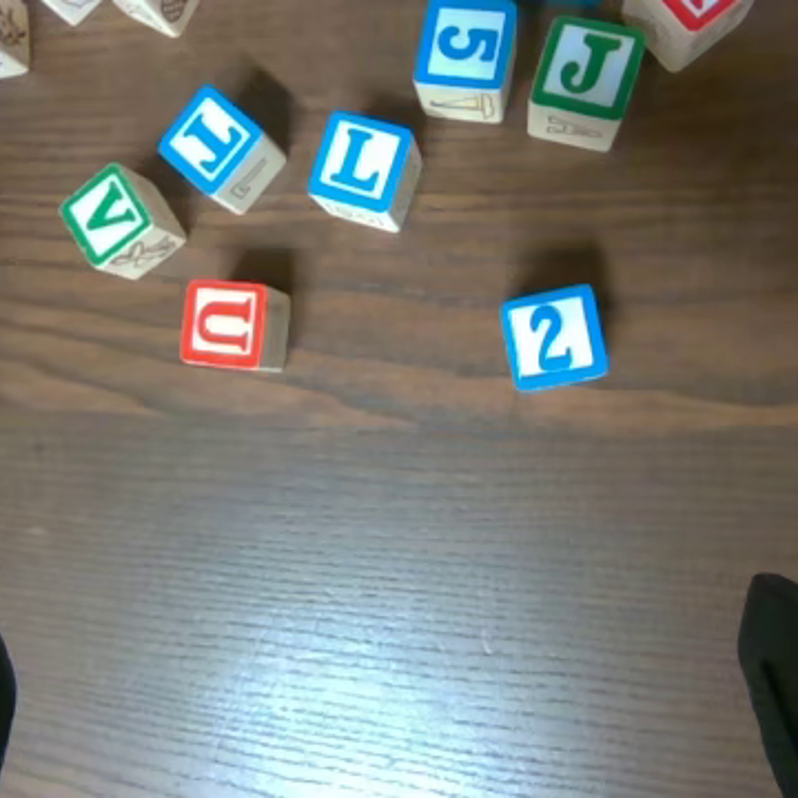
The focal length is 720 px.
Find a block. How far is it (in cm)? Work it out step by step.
Location: (586, 78)
Edges: (540, 70), (630, 96)
Span in the image = √((630 − 540)² + (96 − 70)²) = 94 px
True span ≈ 2.9 cm
Distance from the camera = focal length × true span / span in the image = 720 × 2.9 / 94 = 22.2 cm
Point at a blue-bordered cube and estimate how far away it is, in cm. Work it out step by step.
Location: (216, 145)
Edges: (180, 117), (265, 187)
Span in the image = √((265 − 180)² + (187 − 117)²) = 110 px
True span ≈ 3.9 cm
Distance from the camera = focal length × true span / span in the image = 720 × 3.9 / 110 = 25.5 cm
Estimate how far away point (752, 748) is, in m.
0.24
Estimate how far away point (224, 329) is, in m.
0.26
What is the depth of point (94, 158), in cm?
30.1
